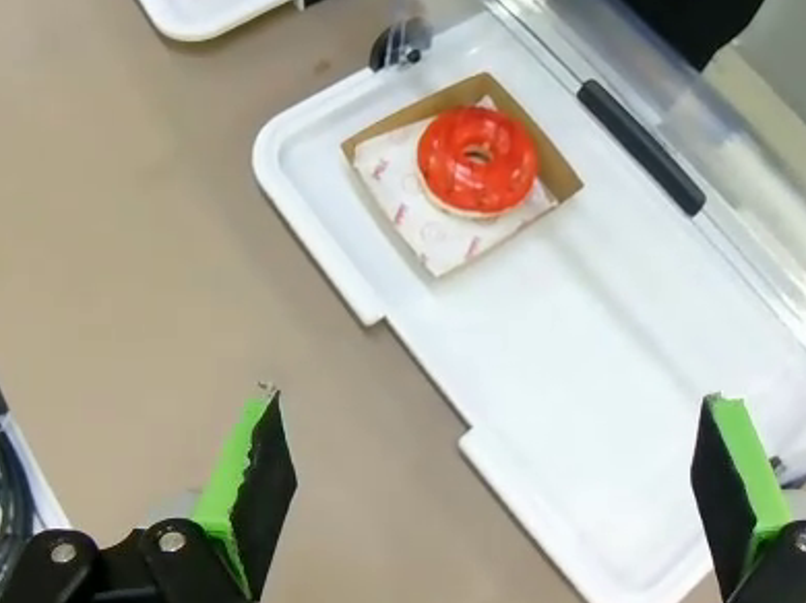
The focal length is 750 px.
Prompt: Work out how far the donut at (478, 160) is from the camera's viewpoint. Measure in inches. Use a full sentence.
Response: From where the picture was taken, the donut at (478, 160) is about 23 in away.

